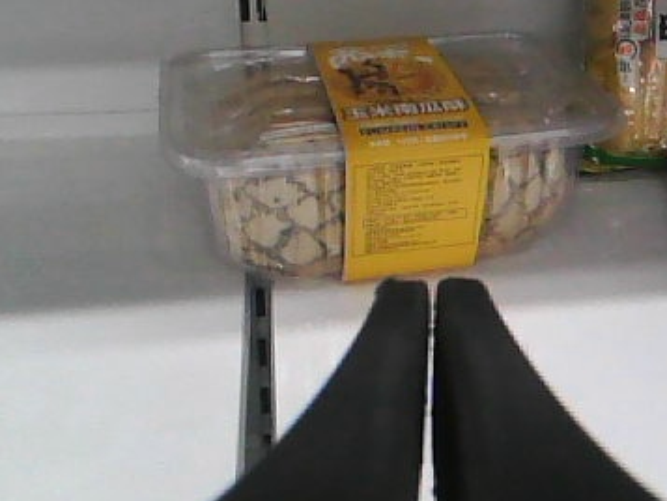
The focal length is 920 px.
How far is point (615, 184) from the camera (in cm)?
59.8
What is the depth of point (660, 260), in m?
0.52
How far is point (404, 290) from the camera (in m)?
0.11
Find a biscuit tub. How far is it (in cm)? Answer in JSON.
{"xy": [273, 169], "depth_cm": 45.0}
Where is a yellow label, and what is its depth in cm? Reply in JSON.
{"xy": [415, 131], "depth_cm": 46.3}
